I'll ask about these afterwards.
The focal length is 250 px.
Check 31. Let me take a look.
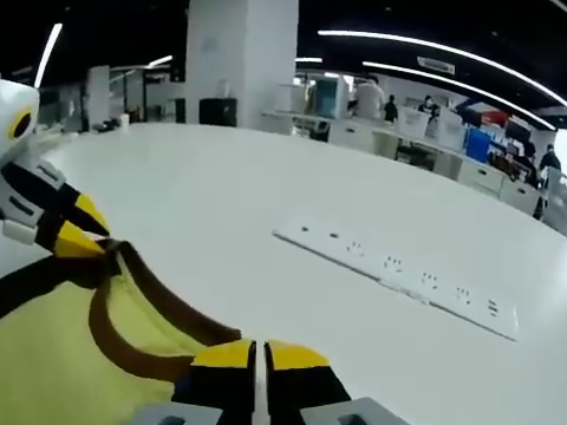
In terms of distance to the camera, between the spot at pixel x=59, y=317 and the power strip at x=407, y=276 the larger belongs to the power strip at x=407, y=276.
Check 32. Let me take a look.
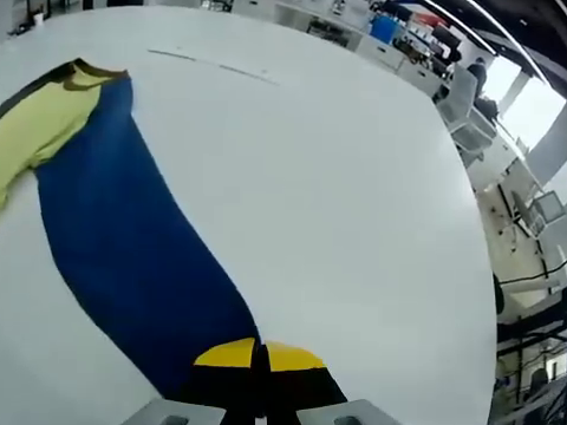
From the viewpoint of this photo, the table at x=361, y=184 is 28.5 centimetres away.
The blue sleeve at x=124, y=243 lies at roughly 16.2 centimetres from the camera.
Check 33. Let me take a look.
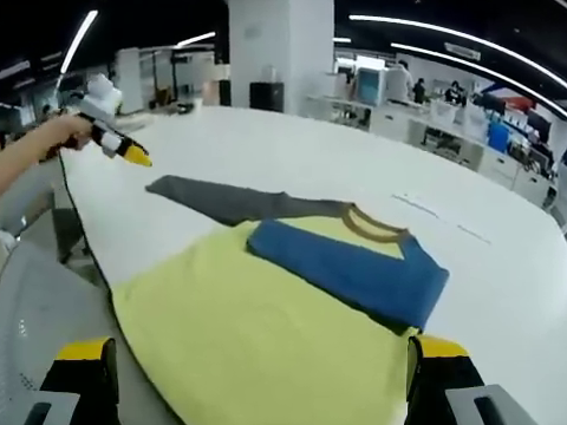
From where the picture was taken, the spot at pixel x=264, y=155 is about 75.3 centimetres away.
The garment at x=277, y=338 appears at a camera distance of 25.2 centimetres.
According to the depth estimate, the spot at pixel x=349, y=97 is 249.9 centimetres from the camera.
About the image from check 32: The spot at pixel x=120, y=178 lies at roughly 19.1 centimetres from the camera.
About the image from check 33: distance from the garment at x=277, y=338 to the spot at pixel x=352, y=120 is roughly 473.9 centimetres
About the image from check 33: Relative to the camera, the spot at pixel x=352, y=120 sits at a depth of 439.8 centimetres.
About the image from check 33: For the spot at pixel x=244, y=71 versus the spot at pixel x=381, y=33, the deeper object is the spot at pixel x=381, y=33.
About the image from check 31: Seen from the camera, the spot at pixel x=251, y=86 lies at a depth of 250.5 centimetres.
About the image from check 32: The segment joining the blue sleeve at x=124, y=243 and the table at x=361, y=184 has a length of 25.2 centimetres.
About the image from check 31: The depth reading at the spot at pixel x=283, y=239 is 26.5 centimetres.
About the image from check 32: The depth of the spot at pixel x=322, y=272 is 20.1 centimetres.
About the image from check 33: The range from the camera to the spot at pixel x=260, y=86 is 261.2 centimetres.
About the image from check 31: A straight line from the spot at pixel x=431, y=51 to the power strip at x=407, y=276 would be 578.7 centimetres long.
